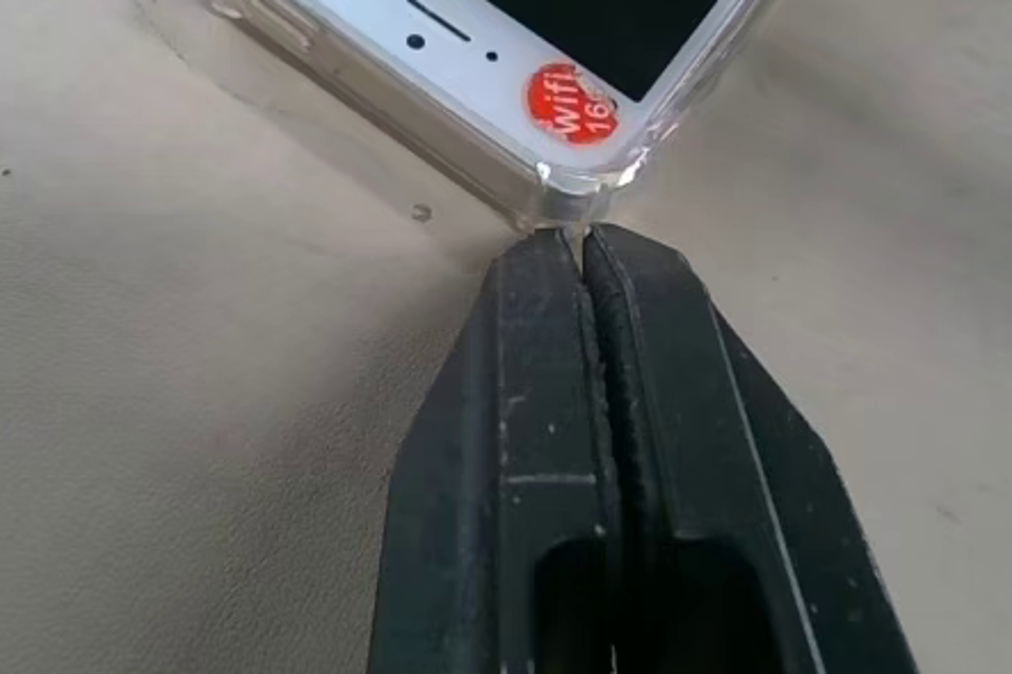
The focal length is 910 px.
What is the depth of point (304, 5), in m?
0.104
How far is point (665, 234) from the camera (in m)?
0.114
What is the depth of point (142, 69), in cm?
10.7
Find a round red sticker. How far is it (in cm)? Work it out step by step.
Pixel: (572, 106)
Opposite edges: (536, 73), (603, 139)
Apparent size = √((603 − 536)² + (139 − 73)²) = 94 px
Physical size ≈ 1.1 cm
Distance = focal length × physical size / apparent size = 910 × 1.1 / 94 = 10.6 cm
